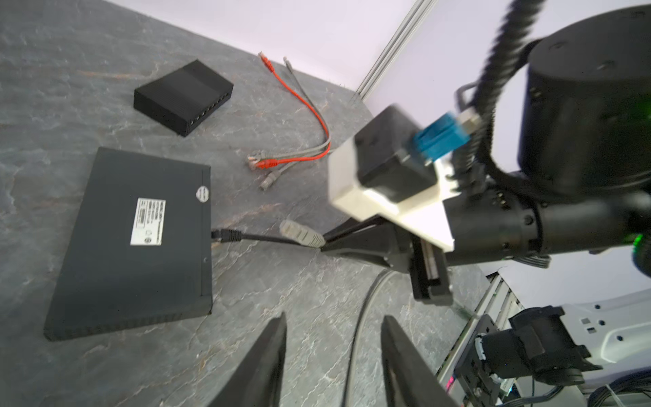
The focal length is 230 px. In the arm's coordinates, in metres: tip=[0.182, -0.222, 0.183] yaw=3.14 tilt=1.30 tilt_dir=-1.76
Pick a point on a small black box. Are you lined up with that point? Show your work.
Small black box: pixel (179, 99)
Going straight down, the gripper lands at: (218, 391)
Error right in the picture ≈ -0.149 m
Error up in the picture ≈ 0.283 m
Picture right, in the arm's axes = (cos(yaw), sin(yaw)) = (cos(3.14), sin(3.14)) = (-1.000, 0.002)
Picture up, in the arm's axes = (-sin(yaw), cos(yaw)) = (-0.002, -1.000)
Move = error right · picture right + error up · picture up = -0.149 · (-1.000, 0.002) + 0.283 · (-0.002, -1.000) = (0.148, -0.283) m
New position = tip + move = (0.182, -0.222) + (0.148, -0.283) = (0.330, -0.505) m
Length of the move = √(0.148² + (-0.283)²) = 0.319 m
Lined up (within 0.02 m)? 0.319 ≥ 0.02, so no
